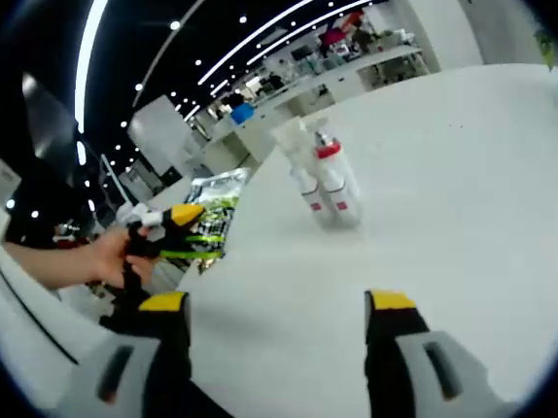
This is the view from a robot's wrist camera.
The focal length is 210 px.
Operator: Looking at this photo, what's the depth of the white table at [451, 216], in inches? Reply in plain English.
Robot: I'd say 8.5 in.
Operator: Looking at this photo, what's the depth of the shiny green packet at [208, 235], in inches? Reply in plain English.
Robot: I'd say 9.9 in.
Operator: Looking at this photo, what's the depth of the point at [198, 174], in inches? Reply in plain English.
Robot: I'd say 169.6 in.
Operator: Looking at this photo, what's the depth of the point at [224, 142], in inches? Reply in plain English.
Robot: I'd say 148.4 in.
Operator: Looking at this photo, what's the depth of the point at [254, 277], in inches? Reply in plain English.
Robot: I'd say 14.5 in.
Operator: Looking at this photo, what's the depth of the point at [292, 298], in inches? Reply in plain English.
Robot: I'd say 11.4 in.
Operator: Which is at a greater distance from the camera, the point at [349, 273] or the point at [261, 208]? Reply in plain English.
Robot: The more distant is the point at [261, 208].
